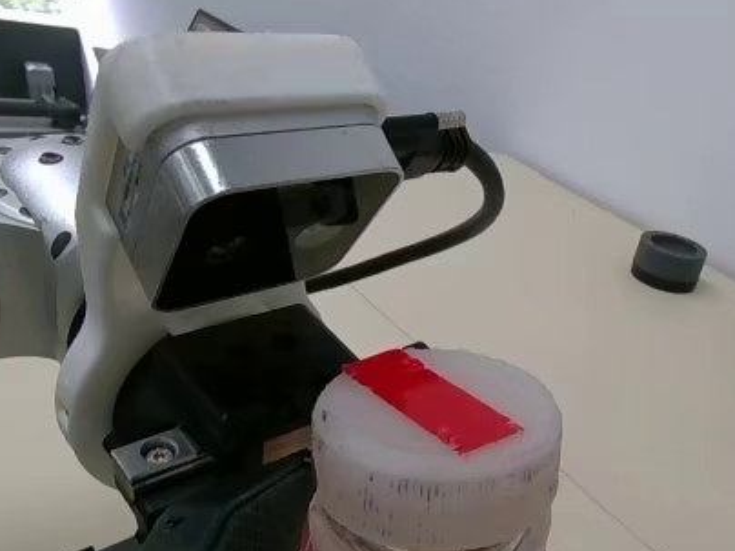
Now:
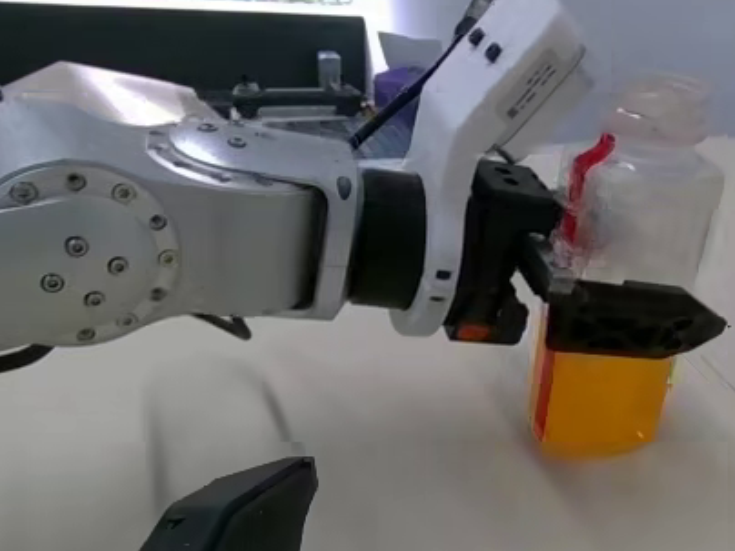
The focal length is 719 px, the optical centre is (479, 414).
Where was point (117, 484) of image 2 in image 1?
out of view
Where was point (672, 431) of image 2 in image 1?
hidden
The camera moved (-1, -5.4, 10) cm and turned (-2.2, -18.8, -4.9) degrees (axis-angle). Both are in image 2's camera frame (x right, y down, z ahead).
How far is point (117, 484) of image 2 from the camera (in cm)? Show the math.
Match in image 1: out of view, so can't triangulate
Estimated depth ≈ 29.3 cm
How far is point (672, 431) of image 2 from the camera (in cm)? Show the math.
Match in image 1: hidden, so can't triangulate
Estimated depth ≈ 34.6 cm
